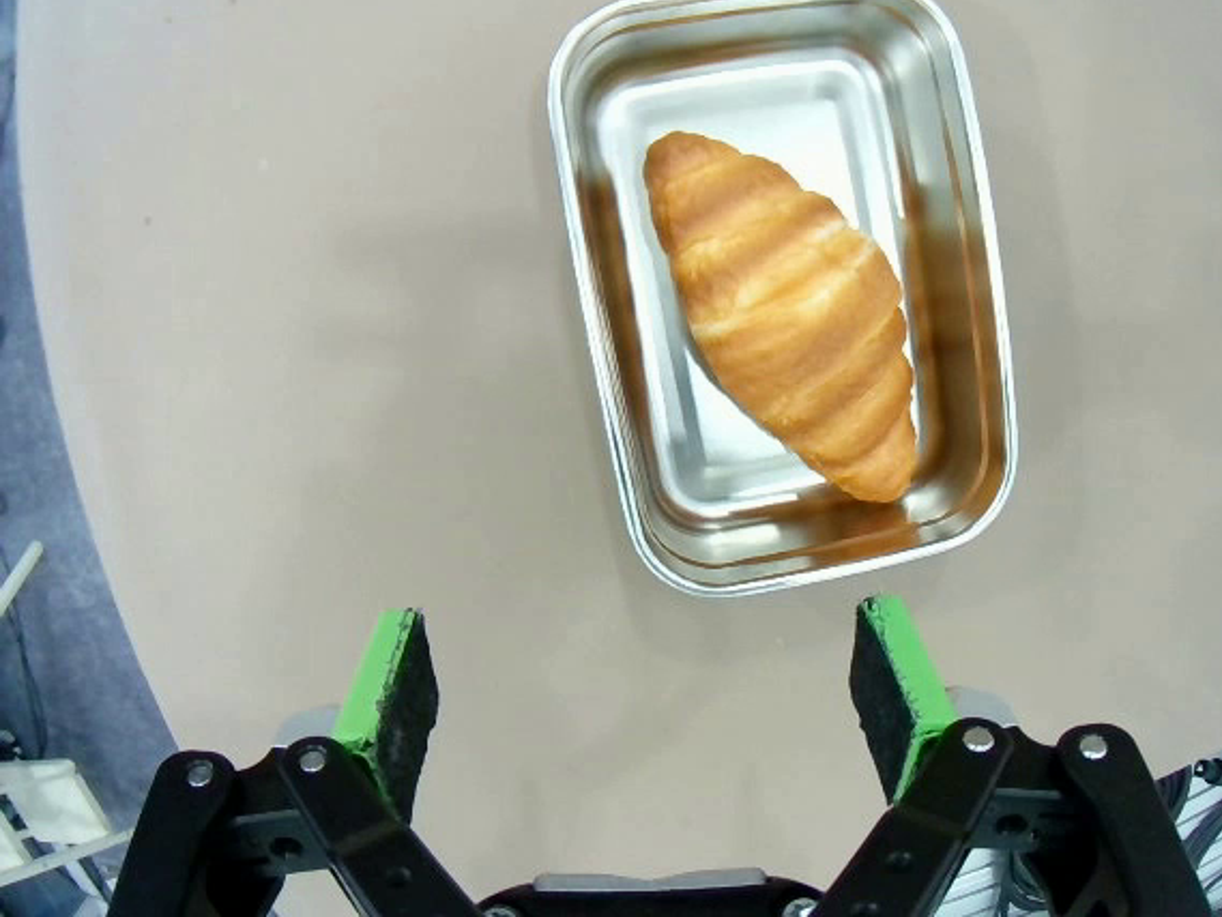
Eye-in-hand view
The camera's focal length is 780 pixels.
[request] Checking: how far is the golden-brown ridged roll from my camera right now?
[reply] The golden-brown ridged roll lies at roughly 24.9 centimeters from the camera.
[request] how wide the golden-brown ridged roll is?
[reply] The width of the golden-brown ridged roll is 7.1 centimeters.
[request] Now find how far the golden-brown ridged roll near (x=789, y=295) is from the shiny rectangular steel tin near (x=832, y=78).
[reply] The straight-line distance between the shiny rectangular steel tin near (x=832, y=78) and the golden-brown ridged roll near (x=789, y=295) is 9.0 centimeters.
